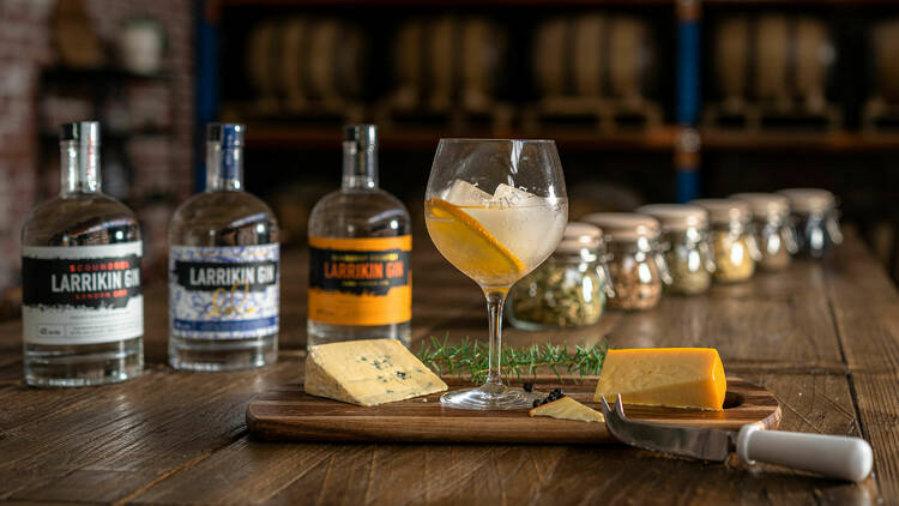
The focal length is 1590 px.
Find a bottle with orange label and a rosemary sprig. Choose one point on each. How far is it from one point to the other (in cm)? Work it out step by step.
Bottle with orange label: pixel (360, 254), depth ≈ 148.9 cm
Rosemary sprig: pixel (510, 359), depth ≈ 138.8 cm
Gap in the image plane ≈ 16.4 cm
Depth gap = 148.9 - 138.8 = 10.1 cm
Total distance = sqrt(gap in the image plane^2 + depth gap^2) = sqrt(16.4^2 + 10.1^2) = 19.3 cm
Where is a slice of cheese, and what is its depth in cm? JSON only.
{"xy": [368, 372], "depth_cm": 129.1}
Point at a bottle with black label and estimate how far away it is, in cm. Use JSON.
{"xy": [82, 277], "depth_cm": 135.3}
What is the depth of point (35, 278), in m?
1.354
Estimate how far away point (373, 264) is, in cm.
149.1
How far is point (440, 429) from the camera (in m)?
1.195
